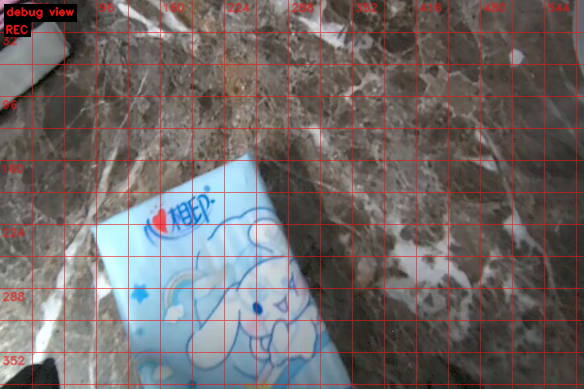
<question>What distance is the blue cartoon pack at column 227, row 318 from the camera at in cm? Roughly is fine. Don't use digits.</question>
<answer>Ten centimetres</answer>
